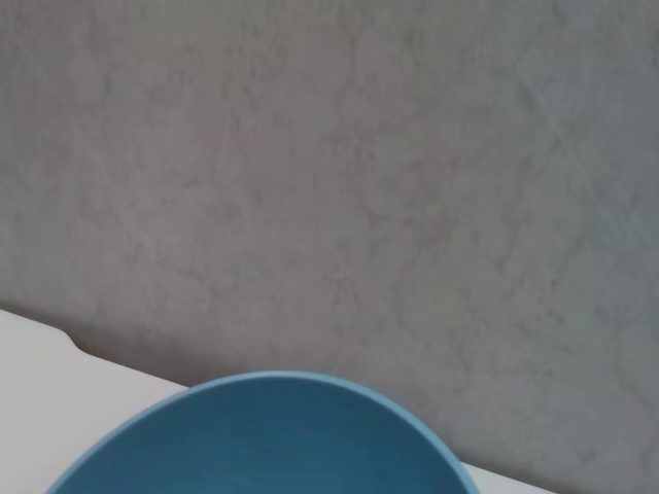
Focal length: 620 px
Q1. What distance separates the spot at <277, 247> from the camera?
A1. 547 millimeters

Q2. What distance separates the spot at <434, 193> from the camera?
A2. 481 millimeters

Q3. What distance separates the spot at <99, 69> from the camera?
A3. 548 millimeters

Q4. What distance separates the spot at <509, 34> from the camera?
A4. 427 millimeters

Q5. What distance separates the spot at <197, 223> from the camera?
A5. 569 millimeters

Q6. What distance separates the spot at <183, 282> from the camera?
A6. 598 millimeters

Q7. So how far away from us is the spot at <19, 426> in this picture?
A7. 516 millimeters

Q8. Any idea how far the spot at <183, 282> is from the spot at <434, 193>?
A8. 261 millimeters

